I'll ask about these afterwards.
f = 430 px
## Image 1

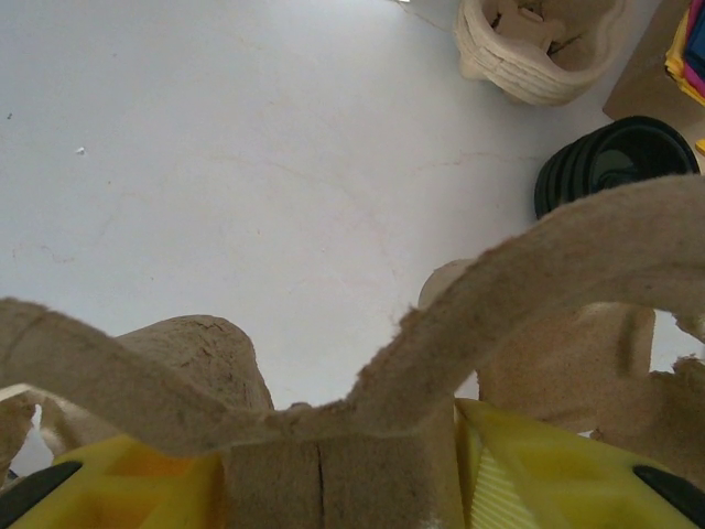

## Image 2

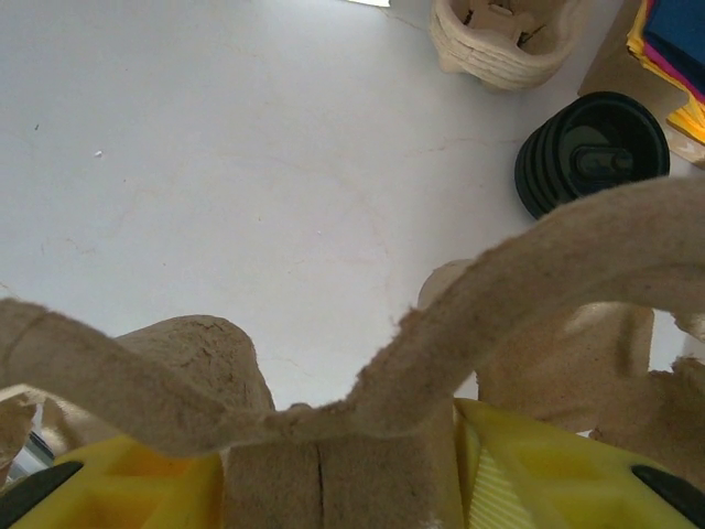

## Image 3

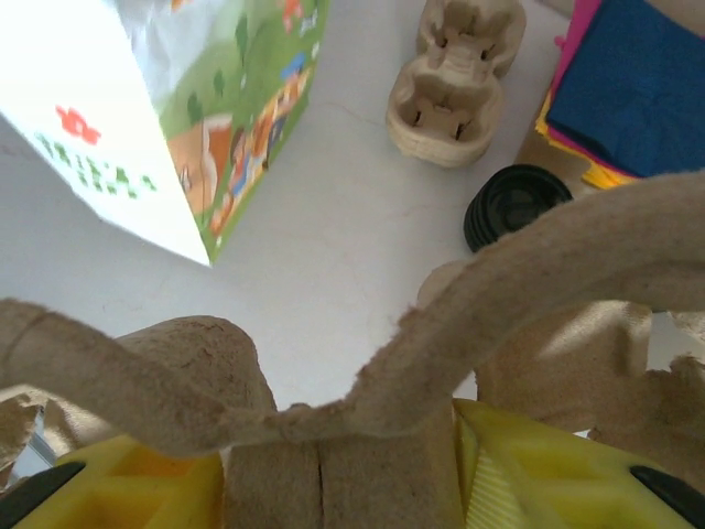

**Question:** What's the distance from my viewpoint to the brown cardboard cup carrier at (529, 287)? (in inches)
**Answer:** Roughly 2.3 inches

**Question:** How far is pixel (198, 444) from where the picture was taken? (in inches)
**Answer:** Roughly 2.5 inches

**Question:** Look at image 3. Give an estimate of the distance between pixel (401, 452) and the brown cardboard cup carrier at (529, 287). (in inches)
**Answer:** Roughly 1.2 inches

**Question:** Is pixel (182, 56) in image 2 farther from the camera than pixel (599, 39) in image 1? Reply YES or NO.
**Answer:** YES

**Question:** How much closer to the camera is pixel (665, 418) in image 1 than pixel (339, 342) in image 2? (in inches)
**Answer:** 8.8 inches

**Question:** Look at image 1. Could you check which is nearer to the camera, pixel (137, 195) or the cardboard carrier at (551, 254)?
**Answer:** The cardboard carrier at (551, 254)

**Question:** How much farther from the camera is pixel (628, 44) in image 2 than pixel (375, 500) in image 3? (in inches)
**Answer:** 9.8 inches

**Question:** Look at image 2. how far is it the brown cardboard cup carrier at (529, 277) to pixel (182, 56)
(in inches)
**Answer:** Roughly 14.3 inches

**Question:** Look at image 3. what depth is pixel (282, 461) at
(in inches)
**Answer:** Roughly 2.5 inches

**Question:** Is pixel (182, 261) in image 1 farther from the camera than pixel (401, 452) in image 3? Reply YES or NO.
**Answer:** YES

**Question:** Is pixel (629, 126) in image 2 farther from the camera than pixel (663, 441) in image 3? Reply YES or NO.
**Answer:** YES

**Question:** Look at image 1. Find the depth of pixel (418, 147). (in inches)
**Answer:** Roughly 12.7 inches

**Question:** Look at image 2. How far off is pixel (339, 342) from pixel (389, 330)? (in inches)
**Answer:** Roughly 1.5 inches

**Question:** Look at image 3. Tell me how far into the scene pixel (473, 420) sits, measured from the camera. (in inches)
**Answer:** Roughly 3.1 inches

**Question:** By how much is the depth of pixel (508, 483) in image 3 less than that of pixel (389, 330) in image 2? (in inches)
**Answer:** 10.2 inches

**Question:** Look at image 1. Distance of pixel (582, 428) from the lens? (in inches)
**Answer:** Roughly 3.6 inches

